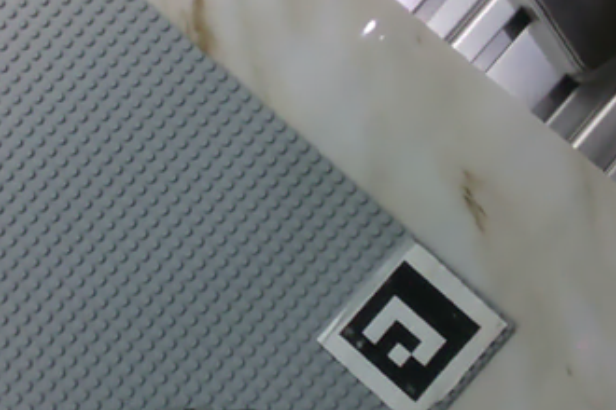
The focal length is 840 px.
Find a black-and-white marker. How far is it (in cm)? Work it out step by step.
Location: (417, 328)
Edges: (366, 383), (460, 282)
Span in the image = sqrt((460 - 366)**2 + (383 - 282)**2) = 138 px
True span ~ 7.0 cm
Depth = focal length * true span / span in the image = 840 * 7.0 / 138 = 42.6 cm
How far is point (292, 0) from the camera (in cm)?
44.1
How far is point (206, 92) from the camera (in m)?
0.44
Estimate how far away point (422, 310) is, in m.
0.43
